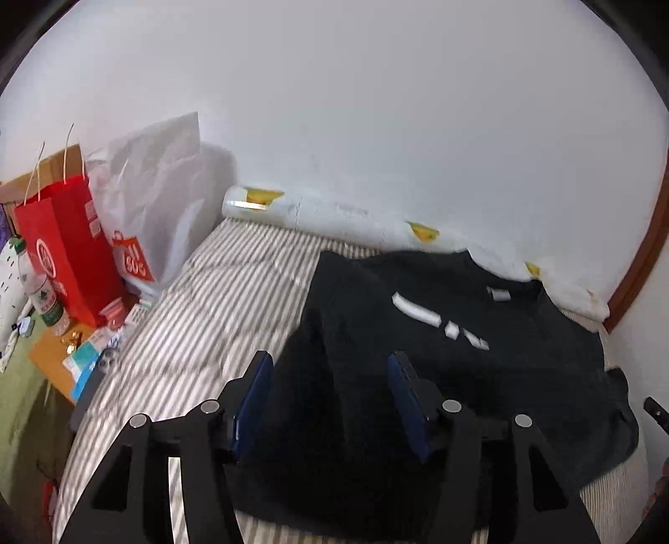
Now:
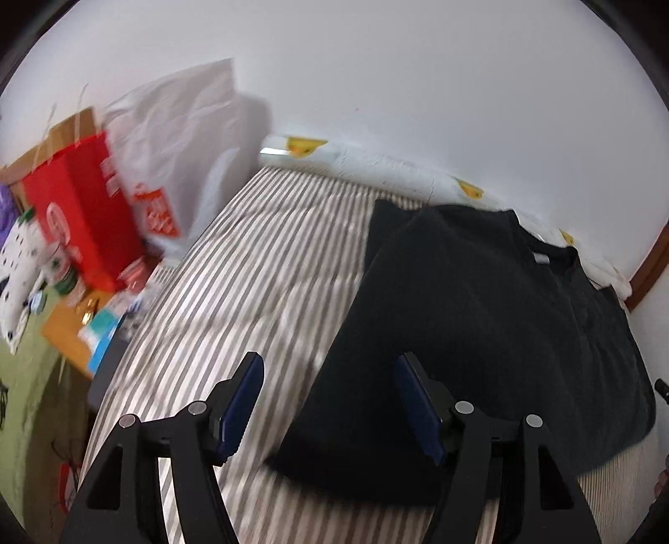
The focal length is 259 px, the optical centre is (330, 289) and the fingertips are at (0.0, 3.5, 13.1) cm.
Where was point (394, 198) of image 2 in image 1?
[346, 246]
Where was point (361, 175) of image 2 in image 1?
[315, 225]
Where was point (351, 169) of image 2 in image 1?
[305, 220]
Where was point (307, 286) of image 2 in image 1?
[248, 339]
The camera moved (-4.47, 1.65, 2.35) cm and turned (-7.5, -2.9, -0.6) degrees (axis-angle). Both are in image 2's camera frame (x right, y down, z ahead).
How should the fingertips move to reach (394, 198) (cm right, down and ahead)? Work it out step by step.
Match in image 1: (346, 246)
Lens distortion: too large to triangulate
Estimated depth ≈ 32.8 cm
Right of the camera ≈ 8.7 cm
Down from the camera ≈ -12.4 cm
Offset = (right, down, depth) - fingertips = (8.7, -12.4, 32.8) - (0.0, 3.5, 13.1) = (8.7, -15.9, 19.7) cm
Is that point where the fingertips would close? no
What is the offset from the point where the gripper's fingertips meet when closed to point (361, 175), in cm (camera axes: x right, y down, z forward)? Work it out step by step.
Match in image 1: (315, 225)
Lens distortion: too large to triangulate
Estimated depth ≈ 31.4 cm
Right of the camera ≈ 4.1 cm
Down from the camera ≈ -15.0 cm
Offset = (right, down, depth) - fingertips = (4.1, -15.0, 31.4) - (0.0, 3.5, 13.1) = (4.1, -18.5, 18.3) cm
Is that point where the fingertips would close? no
